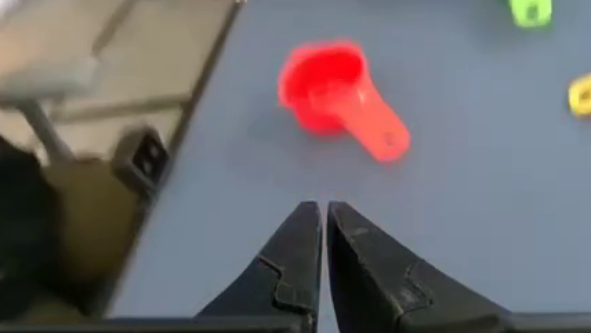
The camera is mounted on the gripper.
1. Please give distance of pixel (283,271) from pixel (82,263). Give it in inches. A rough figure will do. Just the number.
16
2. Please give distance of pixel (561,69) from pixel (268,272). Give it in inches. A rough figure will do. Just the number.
14
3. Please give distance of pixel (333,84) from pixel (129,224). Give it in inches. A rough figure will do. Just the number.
9
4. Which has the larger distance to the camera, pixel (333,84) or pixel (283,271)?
pixel (333,84)
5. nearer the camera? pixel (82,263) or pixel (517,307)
pixel (517,307)
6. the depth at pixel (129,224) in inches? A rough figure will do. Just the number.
16
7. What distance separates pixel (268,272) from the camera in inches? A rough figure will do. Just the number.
3
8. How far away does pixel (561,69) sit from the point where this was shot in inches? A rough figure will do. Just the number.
14
